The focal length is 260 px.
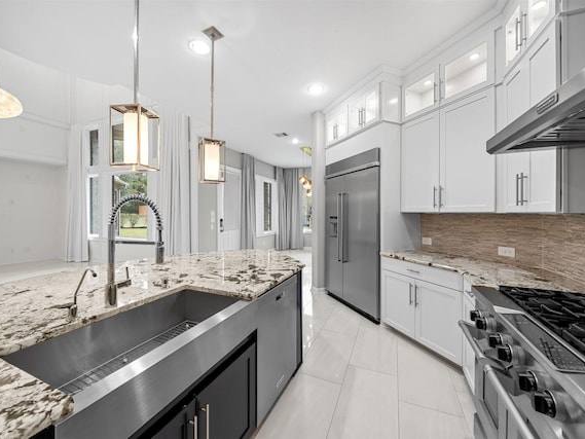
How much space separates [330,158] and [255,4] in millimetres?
2241

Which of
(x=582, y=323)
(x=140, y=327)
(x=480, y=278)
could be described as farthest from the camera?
(x=480, y=278)

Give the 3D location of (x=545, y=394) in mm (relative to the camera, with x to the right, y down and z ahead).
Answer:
(715, 494, 731)

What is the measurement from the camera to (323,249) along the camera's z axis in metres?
4.02

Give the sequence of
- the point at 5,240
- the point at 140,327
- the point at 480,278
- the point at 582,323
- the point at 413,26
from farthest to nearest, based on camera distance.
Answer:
1. the point at 5,240
2. the point at 413,26
3. the point at 480,278
4. the point at 140,327
5. the point at 582,323

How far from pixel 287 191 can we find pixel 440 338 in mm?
6844

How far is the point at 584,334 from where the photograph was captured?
85 cm

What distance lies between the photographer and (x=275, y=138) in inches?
215

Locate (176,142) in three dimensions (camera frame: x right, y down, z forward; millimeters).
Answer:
(-2202, -1460, 4849)

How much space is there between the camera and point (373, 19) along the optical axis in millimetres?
2104

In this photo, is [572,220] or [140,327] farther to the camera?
[572,220]

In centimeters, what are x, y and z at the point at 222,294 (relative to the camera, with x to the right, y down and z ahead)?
(-37, 40, 137)

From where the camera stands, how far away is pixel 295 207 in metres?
8.62

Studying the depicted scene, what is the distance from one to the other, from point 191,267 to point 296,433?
1245 millimetres

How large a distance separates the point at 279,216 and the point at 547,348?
7688mm

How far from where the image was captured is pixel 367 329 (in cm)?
286

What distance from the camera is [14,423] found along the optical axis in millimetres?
470

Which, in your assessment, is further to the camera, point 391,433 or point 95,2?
point 95,2

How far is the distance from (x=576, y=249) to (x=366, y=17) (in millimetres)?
2268

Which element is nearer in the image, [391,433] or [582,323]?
[582,323]

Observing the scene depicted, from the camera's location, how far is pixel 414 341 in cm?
256

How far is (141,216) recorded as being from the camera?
548 cm

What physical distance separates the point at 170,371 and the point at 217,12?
2435 millimetres
